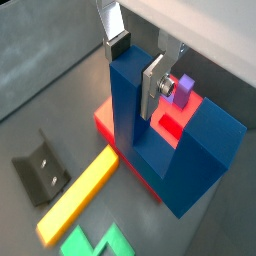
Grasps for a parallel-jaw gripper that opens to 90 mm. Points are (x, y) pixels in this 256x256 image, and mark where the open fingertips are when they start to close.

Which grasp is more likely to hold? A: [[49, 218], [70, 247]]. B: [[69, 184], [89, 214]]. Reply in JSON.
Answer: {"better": "B", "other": "off_balance"}

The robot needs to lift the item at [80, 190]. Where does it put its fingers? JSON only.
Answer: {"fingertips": [[77, 176], [94, 209]]}

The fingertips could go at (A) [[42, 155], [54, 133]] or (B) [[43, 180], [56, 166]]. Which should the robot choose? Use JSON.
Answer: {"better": "A", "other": "too_narrow"}

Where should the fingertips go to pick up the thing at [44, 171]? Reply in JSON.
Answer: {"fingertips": [[49, 155], [57, 148]]}

